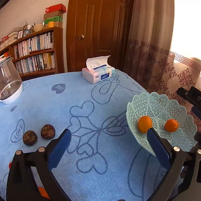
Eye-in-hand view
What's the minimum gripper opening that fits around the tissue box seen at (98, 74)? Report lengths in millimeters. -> Around 130 mm, I'd say.
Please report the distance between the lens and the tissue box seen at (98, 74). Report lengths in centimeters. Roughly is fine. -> 38 cm from the camera.
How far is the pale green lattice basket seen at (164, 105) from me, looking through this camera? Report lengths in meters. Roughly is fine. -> Maybe 0.28 m.
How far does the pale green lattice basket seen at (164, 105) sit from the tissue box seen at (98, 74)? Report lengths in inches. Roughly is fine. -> They're about 11 in apart.
